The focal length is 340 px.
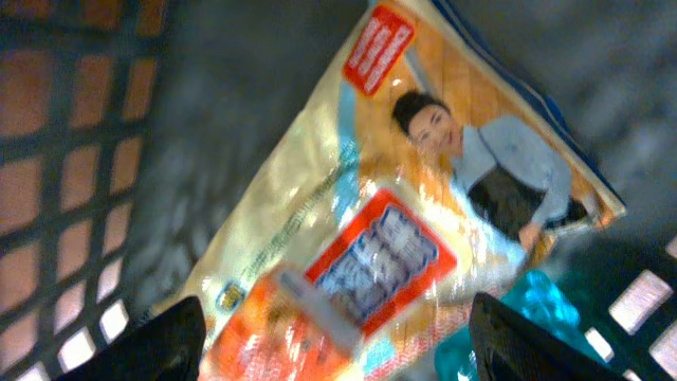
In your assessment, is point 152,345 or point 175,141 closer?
point 152,345

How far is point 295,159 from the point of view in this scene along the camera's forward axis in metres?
0.16

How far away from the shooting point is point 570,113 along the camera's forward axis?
15.0 cm

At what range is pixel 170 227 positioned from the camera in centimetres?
19.0

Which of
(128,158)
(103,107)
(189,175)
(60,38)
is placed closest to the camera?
(60,38)

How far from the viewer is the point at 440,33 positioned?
117 mm

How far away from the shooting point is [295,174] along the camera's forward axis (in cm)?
16.1

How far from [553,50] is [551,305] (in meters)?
0.11

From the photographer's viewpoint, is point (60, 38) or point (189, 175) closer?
point (60, 38)

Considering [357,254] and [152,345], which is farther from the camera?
[357,254]

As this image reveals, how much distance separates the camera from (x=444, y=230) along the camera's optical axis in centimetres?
13.6

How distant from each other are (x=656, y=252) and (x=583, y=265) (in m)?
0.03

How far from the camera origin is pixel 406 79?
0.406ft

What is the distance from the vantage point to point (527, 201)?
4.95 inches

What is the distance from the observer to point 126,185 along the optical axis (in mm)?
161

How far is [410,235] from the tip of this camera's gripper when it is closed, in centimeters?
5.8

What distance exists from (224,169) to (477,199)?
122 mm

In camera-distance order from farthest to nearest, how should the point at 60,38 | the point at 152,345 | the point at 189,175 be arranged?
1. the point at 189,175
2. the point at 60,38
3. the point at 152,345

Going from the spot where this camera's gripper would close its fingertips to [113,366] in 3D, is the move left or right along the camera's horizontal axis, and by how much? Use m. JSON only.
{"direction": "left", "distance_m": 0.039}

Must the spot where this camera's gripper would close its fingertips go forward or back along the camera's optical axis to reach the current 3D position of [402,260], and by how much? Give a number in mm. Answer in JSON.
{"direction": "forward", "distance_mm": 49}

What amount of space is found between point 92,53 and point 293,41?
0.08 metres

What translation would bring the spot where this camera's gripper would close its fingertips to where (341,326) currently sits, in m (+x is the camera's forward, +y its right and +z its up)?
(0.056, 0.002, -0.026)

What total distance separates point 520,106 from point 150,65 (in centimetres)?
14.8

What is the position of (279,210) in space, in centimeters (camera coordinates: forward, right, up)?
(16.5, -2.8, -0.9)

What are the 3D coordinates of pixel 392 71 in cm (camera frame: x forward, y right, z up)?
(12.4, 2.0, 4.3)

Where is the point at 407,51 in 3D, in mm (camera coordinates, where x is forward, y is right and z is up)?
(120, 24, 49)

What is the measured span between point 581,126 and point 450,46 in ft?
0.26
